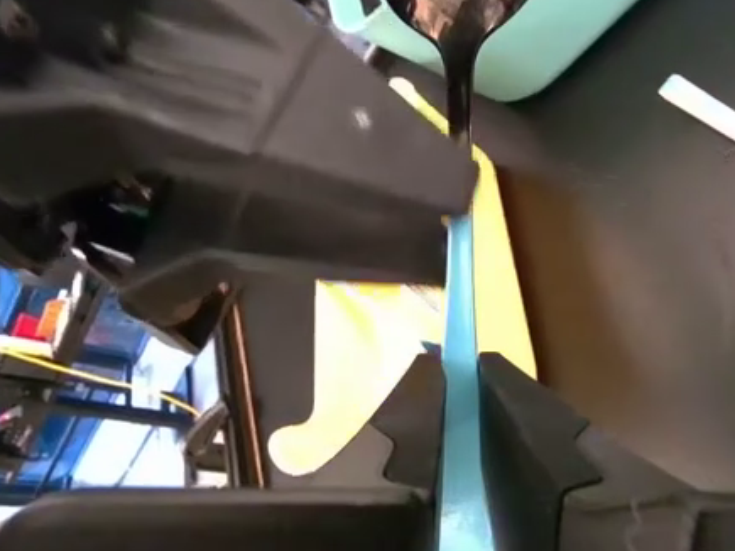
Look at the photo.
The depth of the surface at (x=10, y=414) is 199.5 cm.
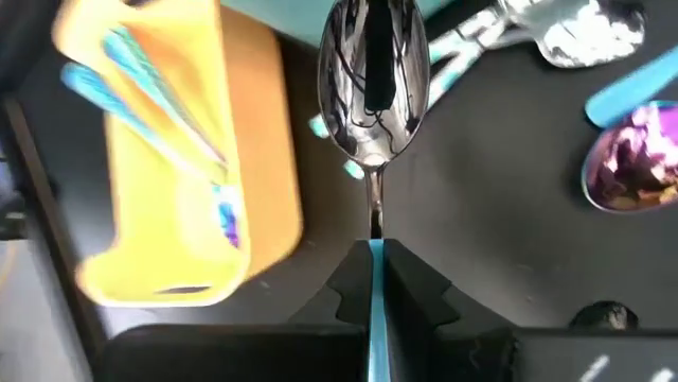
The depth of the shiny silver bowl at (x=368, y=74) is 9.4 cm.
